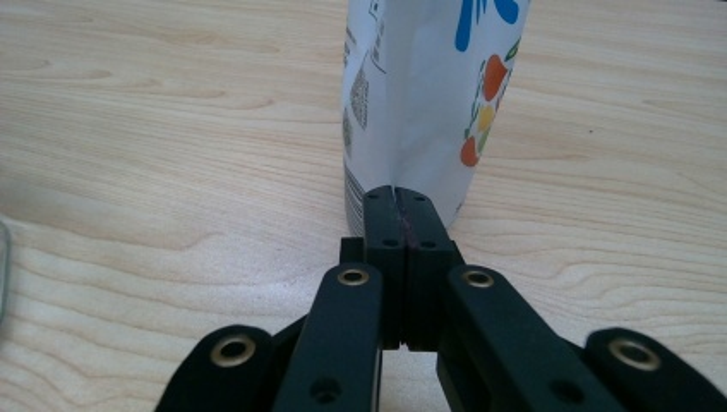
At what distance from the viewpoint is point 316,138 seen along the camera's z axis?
20.2cm

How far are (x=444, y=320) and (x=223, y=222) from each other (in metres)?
0.12

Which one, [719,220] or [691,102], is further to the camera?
[691,102]

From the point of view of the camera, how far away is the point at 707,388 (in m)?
0.05

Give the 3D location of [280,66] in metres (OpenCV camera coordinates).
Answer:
(-0.054, -0.094, 0.248)

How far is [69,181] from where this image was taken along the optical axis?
0.600 feet

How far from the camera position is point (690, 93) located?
22.8cm

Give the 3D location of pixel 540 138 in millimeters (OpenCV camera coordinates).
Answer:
(98, -38, 203)

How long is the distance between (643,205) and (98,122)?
28.9cm

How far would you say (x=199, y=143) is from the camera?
20.0 cm

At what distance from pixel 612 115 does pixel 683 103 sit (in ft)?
0.16

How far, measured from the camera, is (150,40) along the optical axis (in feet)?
0.89

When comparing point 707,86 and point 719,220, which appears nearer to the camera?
point 719,220

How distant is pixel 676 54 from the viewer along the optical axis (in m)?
0.26

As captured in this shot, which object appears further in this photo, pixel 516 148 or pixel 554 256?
pixel 516 148

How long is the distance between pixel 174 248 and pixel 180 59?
15.8 centimetres

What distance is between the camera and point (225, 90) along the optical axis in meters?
0.23

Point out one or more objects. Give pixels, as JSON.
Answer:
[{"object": "pouch", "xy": [429, 103]}]
